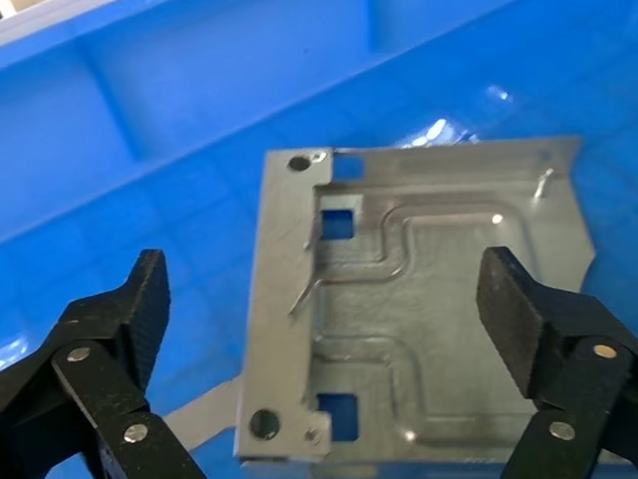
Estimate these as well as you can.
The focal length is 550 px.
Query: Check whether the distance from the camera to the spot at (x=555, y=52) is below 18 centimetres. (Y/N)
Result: N
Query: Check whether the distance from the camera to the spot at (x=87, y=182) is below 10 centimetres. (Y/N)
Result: N
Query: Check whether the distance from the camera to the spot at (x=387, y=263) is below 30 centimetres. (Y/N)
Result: Y
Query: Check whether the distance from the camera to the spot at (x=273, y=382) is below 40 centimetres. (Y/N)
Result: Y
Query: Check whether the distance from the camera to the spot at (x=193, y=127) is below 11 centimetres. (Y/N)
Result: N
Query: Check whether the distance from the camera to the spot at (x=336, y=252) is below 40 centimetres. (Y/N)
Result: Y
